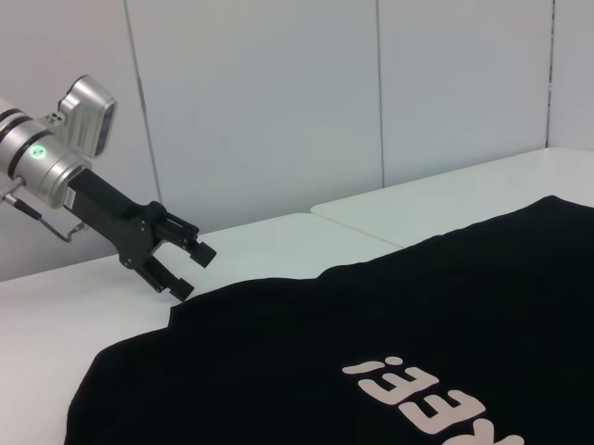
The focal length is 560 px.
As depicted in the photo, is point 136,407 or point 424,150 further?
point 424,150

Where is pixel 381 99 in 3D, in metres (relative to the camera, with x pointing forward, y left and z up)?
(0.970, -0.136, 0.214)

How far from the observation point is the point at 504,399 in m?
0.39

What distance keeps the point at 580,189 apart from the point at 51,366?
2.502ft

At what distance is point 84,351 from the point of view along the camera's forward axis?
524 mm

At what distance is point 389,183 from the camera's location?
1.02m

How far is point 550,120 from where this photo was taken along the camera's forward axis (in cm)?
113.9

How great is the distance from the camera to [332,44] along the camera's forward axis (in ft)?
2.96

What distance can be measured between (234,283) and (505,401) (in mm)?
341

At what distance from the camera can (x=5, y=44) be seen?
0.72m

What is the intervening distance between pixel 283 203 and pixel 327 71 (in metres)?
0.23

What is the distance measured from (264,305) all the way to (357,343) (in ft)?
0.39

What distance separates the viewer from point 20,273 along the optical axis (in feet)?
2.57

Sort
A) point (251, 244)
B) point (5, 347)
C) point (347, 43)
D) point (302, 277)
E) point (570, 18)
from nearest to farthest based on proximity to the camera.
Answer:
point (5, 347), point (302, 277), point (251, 244), point (347, 43), point (570, 18)

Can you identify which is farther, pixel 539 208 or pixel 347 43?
pixel 347 43

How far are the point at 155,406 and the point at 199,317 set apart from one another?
0.14 metres

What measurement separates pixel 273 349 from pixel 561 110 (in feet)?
2.95

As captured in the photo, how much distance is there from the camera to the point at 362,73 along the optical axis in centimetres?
94.1

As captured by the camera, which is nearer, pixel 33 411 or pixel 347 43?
pixel 33 411

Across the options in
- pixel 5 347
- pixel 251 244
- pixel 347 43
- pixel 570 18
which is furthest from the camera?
pixel 570 18

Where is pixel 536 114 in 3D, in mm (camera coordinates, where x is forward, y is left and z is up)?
(1128, -464, 218)

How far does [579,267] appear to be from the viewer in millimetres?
583

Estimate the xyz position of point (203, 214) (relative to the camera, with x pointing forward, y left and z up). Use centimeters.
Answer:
(88.4, 15.6, 1.4)
